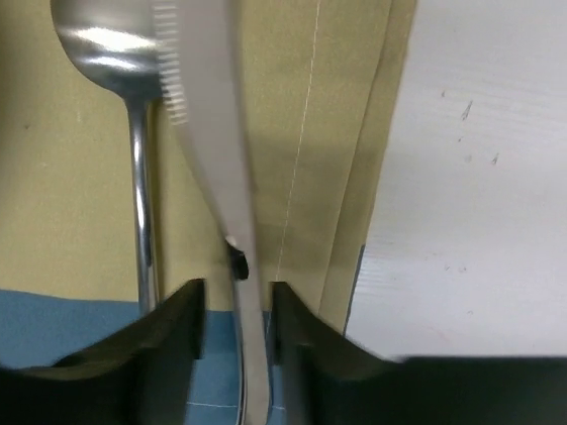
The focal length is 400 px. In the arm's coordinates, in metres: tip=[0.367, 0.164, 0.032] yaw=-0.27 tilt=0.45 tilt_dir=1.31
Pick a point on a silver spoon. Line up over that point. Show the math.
Silver spoon: pixel (107, 39)
Where the gripper would land: (238, 274)
Offset right in the image ≈ -0.038 m
Offset up in the image ≈ 0.085 m
Image right, in the arm's axes = (cos(yaw), sin(yaw)) = (cos(-0.27), sin(-0.27)) = (0.964, -0.267)
Image up, in the arm's axes = (-sin(yaw), cos(yaw)) = (0.267, 0.964)
Move = offset right * image right + offset up * image up = -0.038 * (0.964, -0.267) + 0.085 * (0.267, 0.964) = (-0.014, 0.092) m
Target = tip + move = (0.367, 0.164) + (-0.014, 0.092) = (0.353, 0.256) m
Length of the move = sqrt((-0.014)^2 + 0.092^2) = 0.093 m
Lined up to begin with (within 0.02 m)? 0.093 >= 0.02, so no
